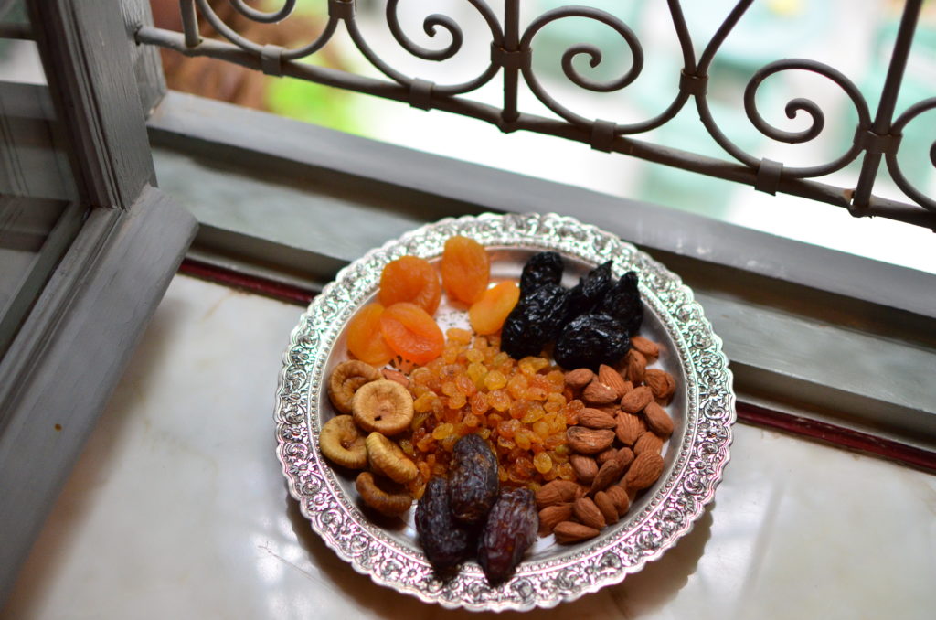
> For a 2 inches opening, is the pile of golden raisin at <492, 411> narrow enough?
No.
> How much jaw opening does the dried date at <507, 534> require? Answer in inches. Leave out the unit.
0.9
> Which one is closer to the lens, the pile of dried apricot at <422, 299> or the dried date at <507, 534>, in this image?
dried date
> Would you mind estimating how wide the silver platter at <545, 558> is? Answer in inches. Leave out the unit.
9.0
